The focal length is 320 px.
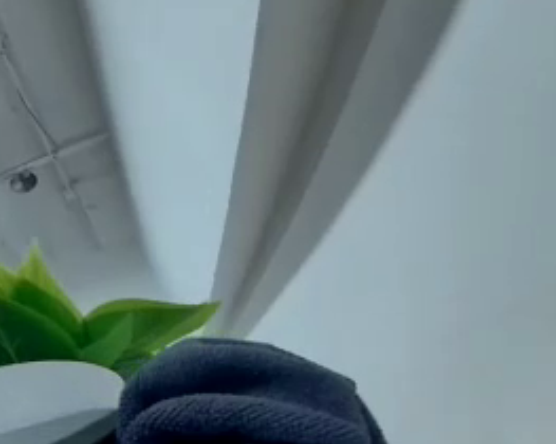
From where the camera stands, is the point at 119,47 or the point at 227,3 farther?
the point at 119,47

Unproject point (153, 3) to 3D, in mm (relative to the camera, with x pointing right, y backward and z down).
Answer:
(-237, -607, -495)

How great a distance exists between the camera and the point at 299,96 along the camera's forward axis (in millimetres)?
555

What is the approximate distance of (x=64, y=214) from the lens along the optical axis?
2654mm

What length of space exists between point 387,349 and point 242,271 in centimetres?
59.8

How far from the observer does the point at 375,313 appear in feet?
2.180

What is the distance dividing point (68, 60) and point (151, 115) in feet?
4.079

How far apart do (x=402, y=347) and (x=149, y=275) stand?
3.014m

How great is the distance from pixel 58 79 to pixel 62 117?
0.972 feet

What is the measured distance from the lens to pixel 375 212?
22.86 inches

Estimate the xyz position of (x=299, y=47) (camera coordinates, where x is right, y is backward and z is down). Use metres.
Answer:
(0.043, -0.465, -0.255)

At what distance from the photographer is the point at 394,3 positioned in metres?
0.396

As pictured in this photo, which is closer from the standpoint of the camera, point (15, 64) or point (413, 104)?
point (413, 104)

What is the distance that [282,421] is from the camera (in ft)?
0.237

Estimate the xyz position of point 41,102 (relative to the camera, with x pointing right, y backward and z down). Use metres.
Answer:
(-1.477, -1.657, -0.851)

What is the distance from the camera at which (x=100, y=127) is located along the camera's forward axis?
209.1cm

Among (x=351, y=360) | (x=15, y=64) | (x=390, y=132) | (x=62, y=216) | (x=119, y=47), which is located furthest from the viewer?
(x=62, y=216)

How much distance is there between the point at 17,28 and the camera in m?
1.257

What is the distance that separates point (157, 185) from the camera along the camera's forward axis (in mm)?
1286

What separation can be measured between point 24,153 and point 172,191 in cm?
183.5

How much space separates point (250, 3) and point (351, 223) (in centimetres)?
41.4

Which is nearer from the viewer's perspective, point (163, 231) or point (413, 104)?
point (413, 104)

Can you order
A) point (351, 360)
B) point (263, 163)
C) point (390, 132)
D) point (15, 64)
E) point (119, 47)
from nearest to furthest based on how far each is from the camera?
point (390, 132) < point (263, 163) < point (351, 360) < point (119, 47) < point (15, 64)
